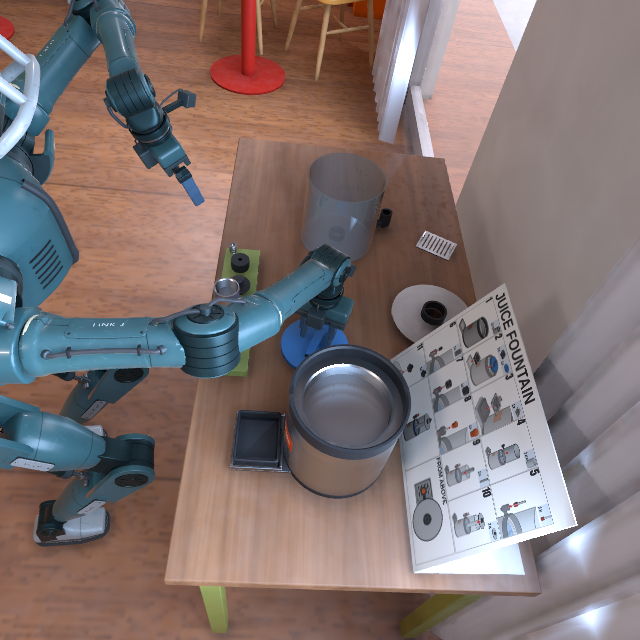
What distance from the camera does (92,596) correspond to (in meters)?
1.451

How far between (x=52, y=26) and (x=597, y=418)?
3722 millimetres

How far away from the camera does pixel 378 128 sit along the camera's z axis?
9.562 feet

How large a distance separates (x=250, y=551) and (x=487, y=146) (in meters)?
1.419

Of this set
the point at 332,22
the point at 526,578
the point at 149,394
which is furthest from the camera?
the point at 332,22

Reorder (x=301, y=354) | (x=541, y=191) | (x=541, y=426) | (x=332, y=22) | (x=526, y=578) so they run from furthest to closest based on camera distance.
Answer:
(x=332, y=22), (x=541, y=191), (x=301, y=354), (x=526, y=578), (x=541, y=426)

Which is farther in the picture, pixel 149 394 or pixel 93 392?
pixel 149 394

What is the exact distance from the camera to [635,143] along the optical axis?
3.266 feet

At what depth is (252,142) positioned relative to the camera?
1.575m

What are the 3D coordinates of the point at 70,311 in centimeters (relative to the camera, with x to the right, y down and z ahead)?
(-92.8, -3.2, 201.1)

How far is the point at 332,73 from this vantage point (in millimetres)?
3308

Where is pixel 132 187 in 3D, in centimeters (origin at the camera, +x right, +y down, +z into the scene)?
(-85.7, -60.5, 246.9)

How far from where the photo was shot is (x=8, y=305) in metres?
0.683

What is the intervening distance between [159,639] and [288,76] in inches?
115.39

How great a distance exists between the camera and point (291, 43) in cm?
348.5

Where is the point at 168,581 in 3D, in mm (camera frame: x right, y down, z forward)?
(-238, 410, 848)

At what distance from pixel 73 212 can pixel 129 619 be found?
1643 millimetres

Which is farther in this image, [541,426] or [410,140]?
[410,140]

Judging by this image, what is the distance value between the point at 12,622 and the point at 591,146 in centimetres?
180.2

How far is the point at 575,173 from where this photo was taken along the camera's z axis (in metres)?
1.194

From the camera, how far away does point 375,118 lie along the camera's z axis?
305.2cm

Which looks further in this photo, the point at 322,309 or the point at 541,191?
the point at 541,191

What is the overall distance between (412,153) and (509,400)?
2.273m
